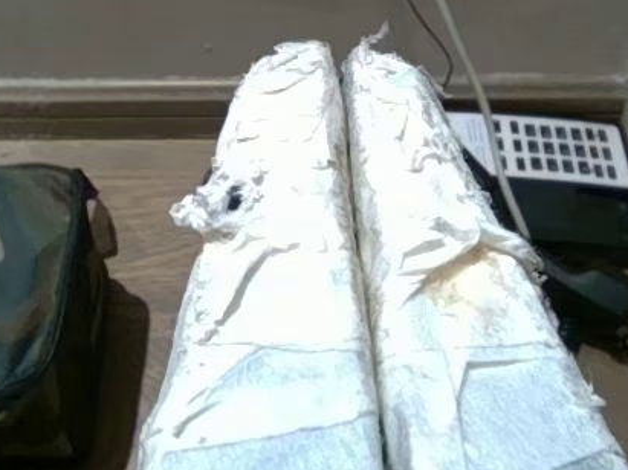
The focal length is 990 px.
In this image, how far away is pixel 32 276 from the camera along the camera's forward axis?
714 mm

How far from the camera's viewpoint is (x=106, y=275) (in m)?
0.856

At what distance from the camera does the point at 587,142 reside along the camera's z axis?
0.968m

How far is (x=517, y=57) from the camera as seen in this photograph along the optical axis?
0.949 metres

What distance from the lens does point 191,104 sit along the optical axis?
0.974 m

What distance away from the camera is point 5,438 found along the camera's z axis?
718 millimetres

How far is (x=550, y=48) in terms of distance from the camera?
93.9 cm
